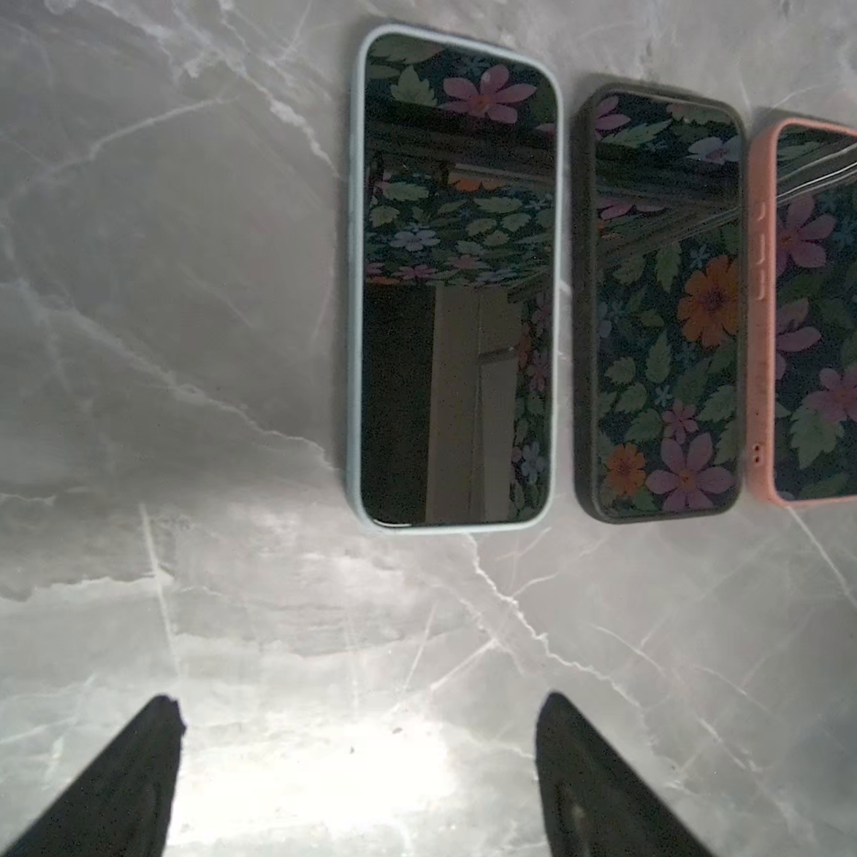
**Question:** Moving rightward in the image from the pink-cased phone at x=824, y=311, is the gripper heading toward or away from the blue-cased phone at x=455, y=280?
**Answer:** Away from

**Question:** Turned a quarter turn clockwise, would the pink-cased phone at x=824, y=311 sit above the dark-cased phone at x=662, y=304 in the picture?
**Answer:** No

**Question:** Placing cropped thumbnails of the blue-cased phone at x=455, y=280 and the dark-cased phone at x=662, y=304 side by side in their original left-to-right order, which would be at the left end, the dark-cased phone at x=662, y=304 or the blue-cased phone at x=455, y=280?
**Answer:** The blue-cased phone

